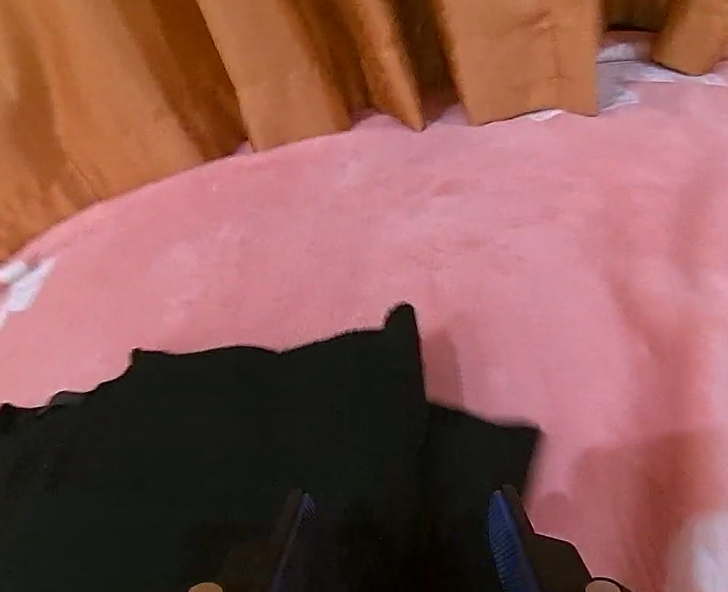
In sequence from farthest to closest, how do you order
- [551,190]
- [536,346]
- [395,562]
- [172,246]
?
[172,246]
[551,190]
[536,346]
[395,562]

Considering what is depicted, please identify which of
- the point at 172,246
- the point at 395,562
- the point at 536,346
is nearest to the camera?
the point at 395,562

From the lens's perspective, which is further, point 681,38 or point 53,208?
point 53,208

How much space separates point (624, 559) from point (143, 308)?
310 mm

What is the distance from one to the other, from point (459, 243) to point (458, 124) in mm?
169

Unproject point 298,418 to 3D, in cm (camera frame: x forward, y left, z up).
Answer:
(18.5, 2.6, -4.8)

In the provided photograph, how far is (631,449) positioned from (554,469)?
30mm

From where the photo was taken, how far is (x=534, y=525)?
13.4 cm

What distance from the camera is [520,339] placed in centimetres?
19.2

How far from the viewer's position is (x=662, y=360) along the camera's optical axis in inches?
6.42

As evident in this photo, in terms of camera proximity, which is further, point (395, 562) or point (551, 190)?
point (551, 190)

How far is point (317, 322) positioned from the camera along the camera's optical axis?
0.765ft

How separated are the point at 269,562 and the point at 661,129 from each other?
1.224 ft

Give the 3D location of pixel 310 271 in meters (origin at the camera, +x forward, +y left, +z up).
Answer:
(0.271, 0.031, 0.014)

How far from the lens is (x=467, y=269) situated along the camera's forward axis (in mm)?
234

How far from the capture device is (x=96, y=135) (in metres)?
0.38

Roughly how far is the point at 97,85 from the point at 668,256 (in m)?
0.45

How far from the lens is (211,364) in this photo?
0.22 meters

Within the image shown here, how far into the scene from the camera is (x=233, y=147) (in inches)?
17.38

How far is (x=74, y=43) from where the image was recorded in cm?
31.9

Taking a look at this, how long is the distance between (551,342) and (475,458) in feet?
0.21

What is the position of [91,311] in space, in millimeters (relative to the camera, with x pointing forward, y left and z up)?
(327, 212, -3)

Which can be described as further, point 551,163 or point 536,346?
point 551,163
